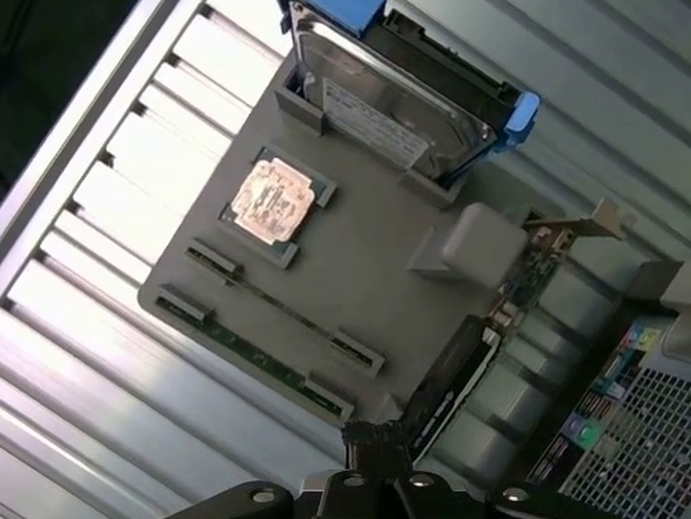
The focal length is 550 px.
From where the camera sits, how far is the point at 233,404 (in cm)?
36.8

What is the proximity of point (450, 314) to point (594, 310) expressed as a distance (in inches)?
4.07

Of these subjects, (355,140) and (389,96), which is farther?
(355,140)

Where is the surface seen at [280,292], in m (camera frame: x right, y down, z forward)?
(-0.043, 0.022, 0.360)

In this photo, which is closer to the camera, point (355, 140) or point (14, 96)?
point (355, 140)

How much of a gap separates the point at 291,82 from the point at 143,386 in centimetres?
22.2

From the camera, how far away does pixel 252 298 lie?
36.0 cm

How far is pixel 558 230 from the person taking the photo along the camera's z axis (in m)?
0.293

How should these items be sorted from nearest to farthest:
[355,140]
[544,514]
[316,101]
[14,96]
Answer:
1. [544,514]
2. [316,101]
3. [355,140]
4. [14,96]

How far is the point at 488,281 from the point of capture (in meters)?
0.228

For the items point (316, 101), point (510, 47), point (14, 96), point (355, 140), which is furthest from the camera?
point (14, 96)

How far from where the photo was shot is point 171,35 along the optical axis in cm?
37.0

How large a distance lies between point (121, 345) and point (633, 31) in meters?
0.413

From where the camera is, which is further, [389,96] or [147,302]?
[147,302]

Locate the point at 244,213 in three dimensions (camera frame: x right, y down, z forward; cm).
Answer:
(-6.4, -2.9, 34.8)

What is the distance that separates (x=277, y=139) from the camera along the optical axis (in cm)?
36.2

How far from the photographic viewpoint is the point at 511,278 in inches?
13.30

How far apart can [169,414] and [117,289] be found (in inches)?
3.61

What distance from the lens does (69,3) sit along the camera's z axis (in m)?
1.164

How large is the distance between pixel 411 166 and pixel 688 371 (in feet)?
0.615

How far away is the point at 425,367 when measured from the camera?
0.361 meters

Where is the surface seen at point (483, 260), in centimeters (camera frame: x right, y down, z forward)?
(5.8, 0.1, 22.7)

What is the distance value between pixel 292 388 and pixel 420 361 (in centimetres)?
8.7
